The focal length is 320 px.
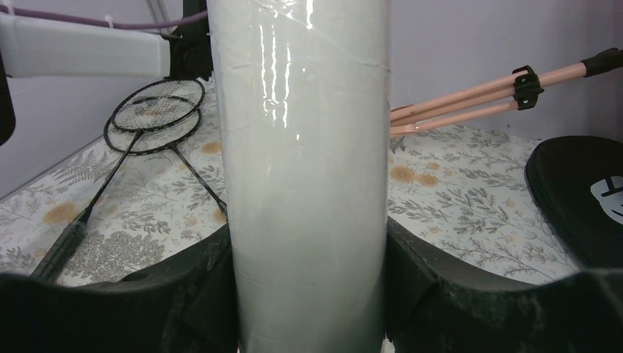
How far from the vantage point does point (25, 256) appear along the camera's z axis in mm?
452

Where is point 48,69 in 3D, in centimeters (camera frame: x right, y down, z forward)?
(-27.2, -11.3, 32.1)

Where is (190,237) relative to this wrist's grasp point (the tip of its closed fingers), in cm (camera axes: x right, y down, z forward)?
(-17.8, 6.5, 30.7)

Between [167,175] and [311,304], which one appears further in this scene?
[167,175]

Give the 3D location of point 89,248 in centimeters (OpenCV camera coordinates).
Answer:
(-32.5, 9.9, 45.5)

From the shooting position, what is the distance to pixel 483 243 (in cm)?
42.0

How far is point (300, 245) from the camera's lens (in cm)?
9.1

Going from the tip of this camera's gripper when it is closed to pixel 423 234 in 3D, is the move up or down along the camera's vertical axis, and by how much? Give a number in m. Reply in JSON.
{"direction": "down", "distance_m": 0.057}

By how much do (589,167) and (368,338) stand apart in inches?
22.13

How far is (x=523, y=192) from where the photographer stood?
18.91 inches

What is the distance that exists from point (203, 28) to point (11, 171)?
0.501m

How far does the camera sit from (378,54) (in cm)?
9.1

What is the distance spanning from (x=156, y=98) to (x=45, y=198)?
1.108ft

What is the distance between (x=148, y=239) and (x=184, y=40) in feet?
0.956

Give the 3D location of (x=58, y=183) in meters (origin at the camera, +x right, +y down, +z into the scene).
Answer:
(-0.461, 0.006, 0.565)

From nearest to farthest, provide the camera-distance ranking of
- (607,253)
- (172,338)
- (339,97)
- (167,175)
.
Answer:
(172,338), (339,97), (607,253), (167,175)

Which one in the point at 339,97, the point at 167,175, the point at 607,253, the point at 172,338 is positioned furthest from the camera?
the point at 167,175

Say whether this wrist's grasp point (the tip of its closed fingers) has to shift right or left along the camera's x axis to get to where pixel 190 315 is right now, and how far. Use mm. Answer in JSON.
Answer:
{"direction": "left", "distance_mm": 28}

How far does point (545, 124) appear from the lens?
1.878 ft

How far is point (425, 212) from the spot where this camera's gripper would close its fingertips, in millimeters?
356

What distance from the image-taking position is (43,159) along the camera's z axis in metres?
0.660

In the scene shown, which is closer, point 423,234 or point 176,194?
point 423,234

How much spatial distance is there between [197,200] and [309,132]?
469mm

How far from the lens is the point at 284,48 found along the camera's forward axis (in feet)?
0.270

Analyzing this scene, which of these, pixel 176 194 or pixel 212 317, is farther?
pixel 176 194

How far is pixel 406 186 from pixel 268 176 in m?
0.445

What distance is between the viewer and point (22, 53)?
0.301m
